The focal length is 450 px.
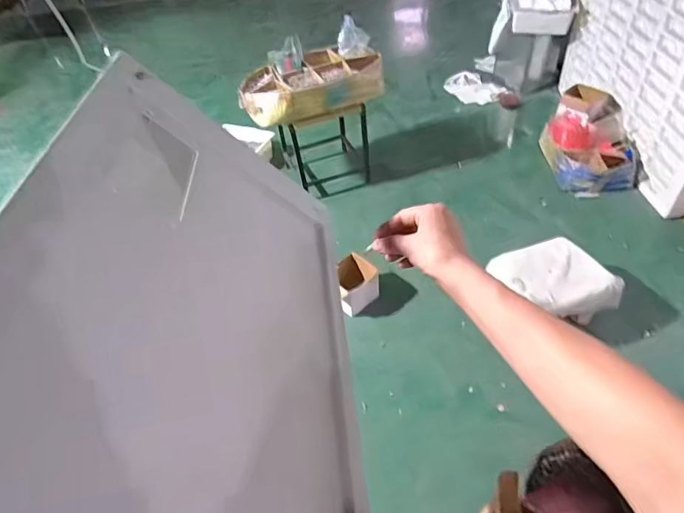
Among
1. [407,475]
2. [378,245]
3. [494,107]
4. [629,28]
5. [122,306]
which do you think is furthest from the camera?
[494,107]

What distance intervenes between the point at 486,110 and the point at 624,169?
830mm

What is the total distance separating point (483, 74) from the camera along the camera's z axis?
2566 millimetres

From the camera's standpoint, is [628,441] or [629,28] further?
[629,28]

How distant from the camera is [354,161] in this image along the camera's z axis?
6.746 ft

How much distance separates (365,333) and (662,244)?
3.690ft

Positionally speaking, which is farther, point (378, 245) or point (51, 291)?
point (378, 245)

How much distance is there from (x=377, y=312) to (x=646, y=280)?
0.916 meters

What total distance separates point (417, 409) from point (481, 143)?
5.635ft

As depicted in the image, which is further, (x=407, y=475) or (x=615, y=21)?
(x=615, y=21)

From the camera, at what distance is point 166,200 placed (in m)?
0.407

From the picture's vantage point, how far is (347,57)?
1.766 metres

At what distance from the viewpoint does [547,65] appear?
2.456 m

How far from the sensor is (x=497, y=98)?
242.7 cm

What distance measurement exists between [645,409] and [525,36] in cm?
246.2

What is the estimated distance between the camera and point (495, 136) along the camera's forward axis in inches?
98.34

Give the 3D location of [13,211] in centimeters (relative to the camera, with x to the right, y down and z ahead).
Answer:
(-19.2, -2.6, 26.4)

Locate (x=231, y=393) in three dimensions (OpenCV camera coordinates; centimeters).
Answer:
(-8.3, 10.2, 33.8)

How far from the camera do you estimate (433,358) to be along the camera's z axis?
4.284ft

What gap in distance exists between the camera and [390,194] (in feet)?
6.378

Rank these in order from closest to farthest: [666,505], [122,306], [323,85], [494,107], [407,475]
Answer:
[666,505], [122,306], [407,475], [323,85], [494,107]

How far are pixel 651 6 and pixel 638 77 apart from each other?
24.4 centimetres

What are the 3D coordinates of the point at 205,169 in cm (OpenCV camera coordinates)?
(-14.4, -9.1, 47.6)
